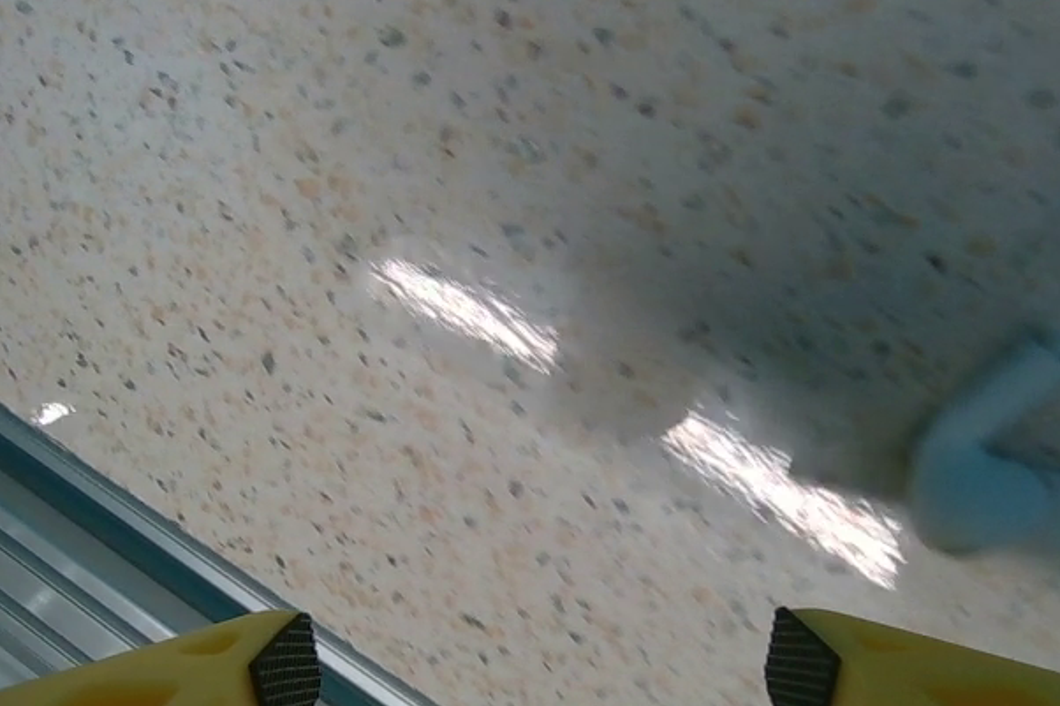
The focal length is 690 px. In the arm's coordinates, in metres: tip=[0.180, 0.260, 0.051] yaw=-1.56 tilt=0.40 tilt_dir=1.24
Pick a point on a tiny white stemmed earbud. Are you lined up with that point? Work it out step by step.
Tiny white stemmed earbud: at (1001, 474)
Going straight down, the gripper lands at: (621, 507)
Offset right in the picture ≈ 0.057 m
Offset up in the picture ≈ 0.017 m
Picture right, in the arm's axes = (cos(yaw), sin(yaw)) = (cos(-1.56), sin(-1.56)) = (0.011, -1.000)
Picture up, in the arm's axes = (-sin(yaw), cos(yaw)) = (1.000, 0.011)
Move = offset right * picture right + offset up * picture up = 0.057 * (0.011, -1.000) + 0.017 * (1.000, 0.011) = (0.018, -0.057) m
New position = tip + move = (0.180, 0.260) + (0.018, -0.057) = (0.198, 0.203) m
Length of the move = sqrt(0.018^2 + (-0.057)^2) = 0.060 m
Lined up (within 0.02 m)? 0.060 >= 0.02, so no
